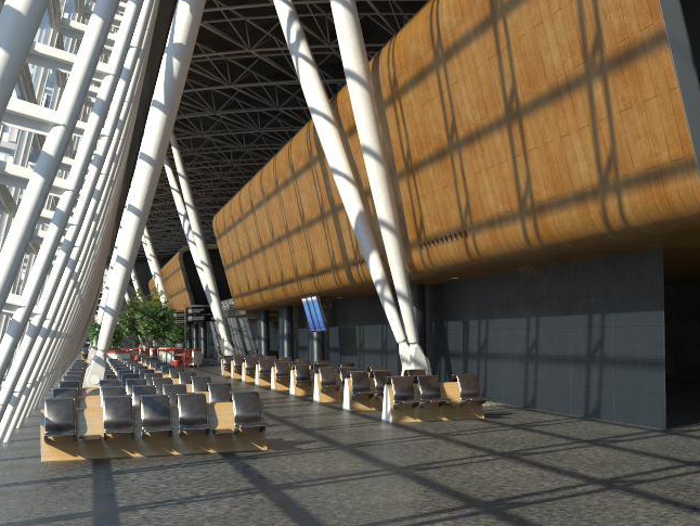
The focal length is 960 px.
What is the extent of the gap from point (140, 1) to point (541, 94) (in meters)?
8.08

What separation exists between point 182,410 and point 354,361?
20928 mm

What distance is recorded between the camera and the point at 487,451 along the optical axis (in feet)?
43.9

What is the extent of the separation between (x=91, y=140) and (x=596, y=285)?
11.9 m

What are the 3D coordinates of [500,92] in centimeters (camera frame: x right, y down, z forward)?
(255, -287, 1666)

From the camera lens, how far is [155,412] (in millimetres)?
13791

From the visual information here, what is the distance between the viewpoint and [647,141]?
13.0 metres

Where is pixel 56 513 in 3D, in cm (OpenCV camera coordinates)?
(-290, 247, 923)

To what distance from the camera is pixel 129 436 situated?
13701 mm

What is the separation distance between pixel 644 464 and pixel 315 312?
2286cm

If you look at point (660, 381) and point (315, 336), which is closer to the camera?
point (660, 381)

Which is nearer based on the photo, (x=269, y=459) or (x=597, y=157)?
(x=269, y=459)

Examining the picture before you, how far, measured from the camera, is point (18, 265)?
19.6 ft

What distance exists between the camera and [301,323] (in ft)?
142

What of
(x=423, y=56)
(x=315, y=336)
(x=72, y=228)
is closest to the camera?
(x=72, y=228)

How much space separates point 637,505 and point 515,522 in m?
1.45

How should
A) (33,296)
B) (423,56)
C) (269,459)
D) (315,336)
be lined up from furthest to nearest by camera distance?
(315,336), (423,56), (269,459), (33,296)

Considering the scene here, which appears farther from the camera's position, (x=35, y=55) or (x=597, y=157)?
(x=597, y=157)

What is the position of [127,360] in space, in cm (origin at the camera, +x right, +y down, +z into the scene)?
(-874, 383, 3717)

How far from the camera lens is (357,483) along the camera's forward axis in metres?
10.8

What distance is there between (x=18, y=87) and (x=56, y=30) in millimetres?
2026

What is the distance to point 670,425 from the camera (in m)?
16.5

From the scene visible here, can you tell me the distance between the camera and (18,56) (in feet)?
11.3
